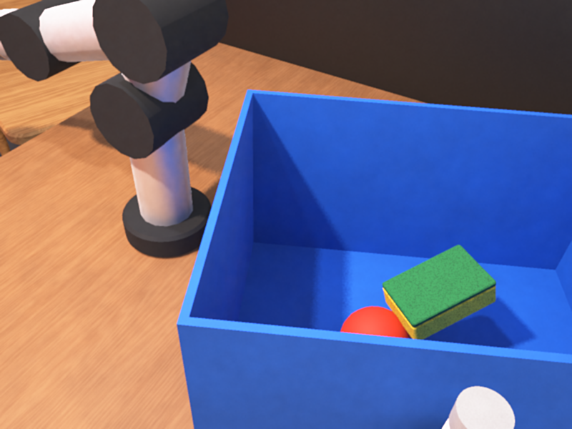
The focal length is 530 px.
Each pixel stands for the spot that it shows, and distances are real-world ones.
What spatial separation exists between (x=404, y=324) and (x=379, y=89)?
2.018 feet

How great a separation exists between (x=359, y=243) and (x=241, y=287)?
16.9 centimetres

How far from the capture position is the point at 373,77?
3.314 ft

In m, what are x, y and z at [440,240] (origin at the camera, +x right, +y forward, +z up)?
(0.192, 0.656, -0.032)

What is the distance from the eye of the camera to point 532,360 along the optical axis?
0.317 metres

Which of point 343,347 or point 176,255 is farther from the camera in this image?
point 176,255

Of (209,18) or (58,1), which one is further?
(58,1)

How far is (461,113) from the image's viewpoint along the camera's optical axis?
538mm

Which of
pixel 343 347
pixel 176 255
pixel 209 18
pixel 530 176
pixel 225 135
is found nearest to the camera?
pixel 343 347

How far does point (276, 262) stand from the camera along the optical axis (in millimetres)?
664

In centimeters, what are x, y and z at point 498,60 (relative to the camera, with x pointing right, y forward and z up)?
(35.3, 87.6, 25.6)

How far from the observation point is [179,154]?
0.606 m

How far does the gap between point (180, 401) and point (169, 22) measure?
0.358m

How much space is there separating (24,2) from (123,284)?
44.00 inches

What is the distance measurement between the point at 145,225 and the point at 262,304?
0.180m

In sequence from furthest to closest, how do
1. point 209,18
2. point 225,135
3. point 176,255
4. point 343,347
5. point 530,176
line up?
point 225,135, point 176,255, point 530,176, point 209,18, point 343,347

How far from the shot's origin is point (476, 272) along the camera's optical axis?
50.8 cm

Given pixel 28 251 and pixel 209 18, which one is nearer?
pixel 209 18

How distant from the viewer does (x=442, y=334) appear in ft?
1.936

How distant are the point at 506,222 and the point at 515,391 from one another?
32.7cm

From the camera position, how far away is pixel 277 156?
59.5 cm

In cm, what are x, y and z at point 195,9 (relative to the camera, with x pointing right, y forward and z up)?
(-8.2, 48.0, 18.6)

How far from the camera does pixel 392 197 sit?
0.618m
